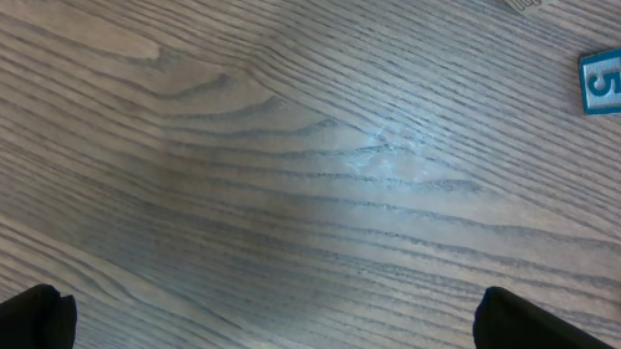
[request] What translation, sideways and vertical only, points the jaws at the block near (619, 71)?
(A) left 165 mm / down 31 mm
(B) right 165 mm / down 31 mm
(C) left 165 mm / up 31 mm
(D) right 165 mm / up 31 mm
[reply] D
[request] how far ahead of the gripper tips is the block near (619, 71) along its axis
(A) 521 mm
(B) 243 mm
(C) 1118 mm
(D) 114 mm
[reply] D
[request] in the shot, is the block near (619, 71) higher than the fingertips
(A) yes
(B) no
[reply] A
